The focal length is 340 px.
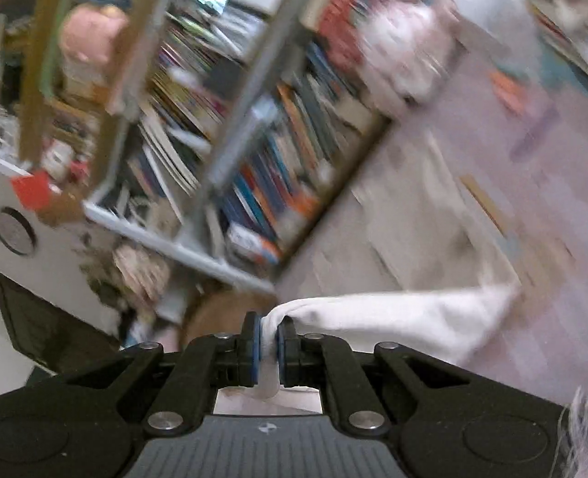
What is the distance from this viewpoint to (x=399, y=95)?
23.70 inches

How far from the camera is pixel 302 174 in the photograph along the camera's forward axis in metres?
0.89

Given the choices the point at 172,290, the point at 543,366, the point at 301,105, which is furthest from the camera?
the point at 172,290

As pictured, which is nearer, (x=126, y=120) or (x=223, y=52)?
(x=223, y=52)

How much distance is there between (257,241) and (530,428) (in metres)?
0.91

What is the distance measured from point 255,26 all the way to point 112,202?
0.68 metres

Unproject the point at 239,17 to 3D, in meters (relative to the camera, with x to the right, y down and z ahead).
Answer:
(-0.099, -0.434, 0.564)

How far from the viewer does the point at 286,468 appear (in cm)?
4.5

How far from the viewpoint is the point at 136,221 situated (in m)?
0.93

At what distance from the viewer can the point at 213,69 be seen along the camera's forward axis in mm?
657

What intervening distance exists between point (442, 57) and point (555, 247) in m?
0.41

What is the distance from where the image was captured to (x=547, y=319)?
223 millimetres

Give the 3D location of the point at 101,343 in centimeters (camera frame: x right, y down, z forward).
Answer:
(-126.6, 70.4, 194.2)

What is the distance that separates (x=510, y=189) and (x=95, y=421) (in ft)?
1.30

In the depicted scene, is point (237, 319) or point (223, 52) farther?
point (237, 319)

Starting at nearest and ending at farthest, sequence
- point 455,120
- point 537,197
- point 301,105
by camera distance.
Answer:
point 537,197, point 455,120, point 301,105

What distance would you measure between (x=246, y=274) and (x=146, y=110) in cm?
53.8

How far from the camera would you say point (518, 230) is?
29.1 centimetres

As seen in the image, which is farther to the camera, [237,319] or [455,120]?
[237,319]

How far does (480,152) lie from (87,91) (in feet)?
3.04

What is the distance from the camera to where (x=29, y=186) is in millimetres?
791

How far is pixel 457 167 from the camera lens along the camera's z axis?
16.96 inches

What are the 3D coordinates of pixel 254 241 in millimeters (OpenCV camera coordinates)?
(-109, 7, 938)
